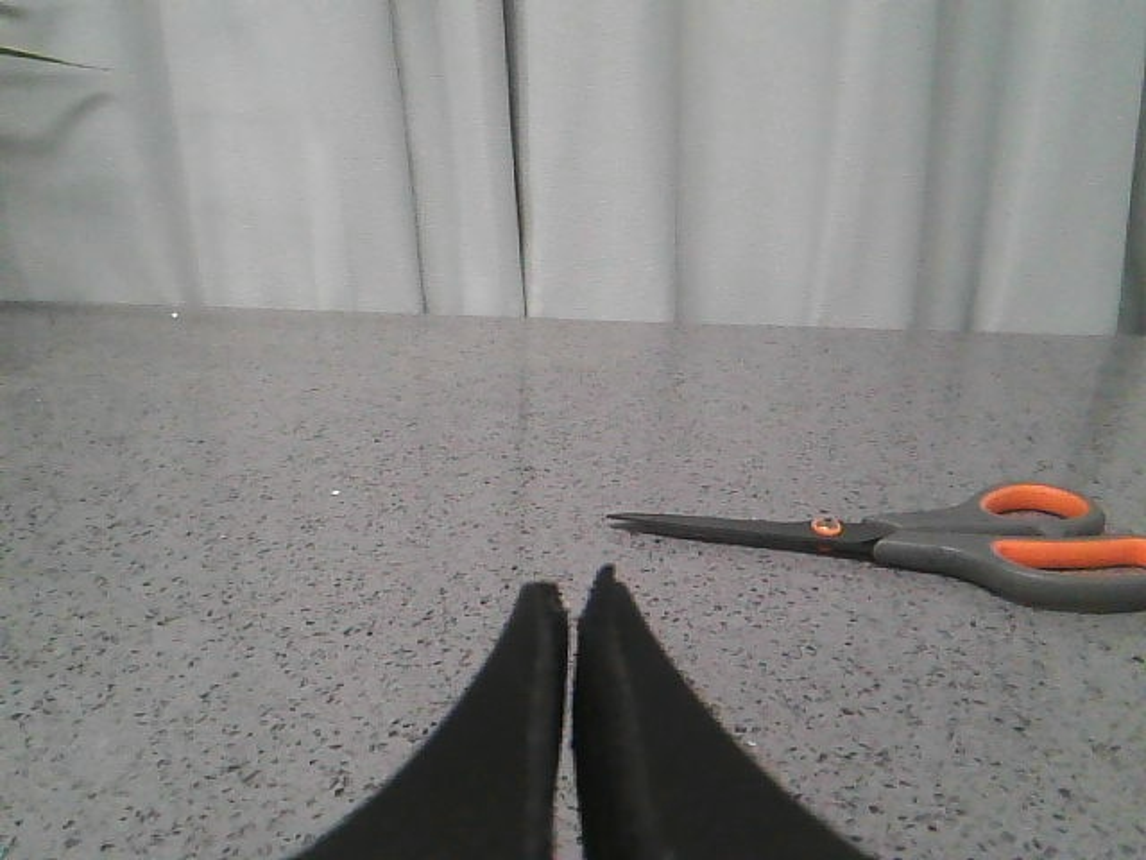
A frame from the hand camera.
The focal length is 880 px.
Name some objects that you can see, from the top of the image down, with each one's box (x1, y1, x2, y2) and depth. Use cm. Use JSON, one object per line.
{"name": "white curtain", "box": [0, 0, 1146, 333], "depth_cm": 55.5}
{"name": "black and orange scissors", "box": [609, 484, 1146, 613], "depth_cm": 31.4}

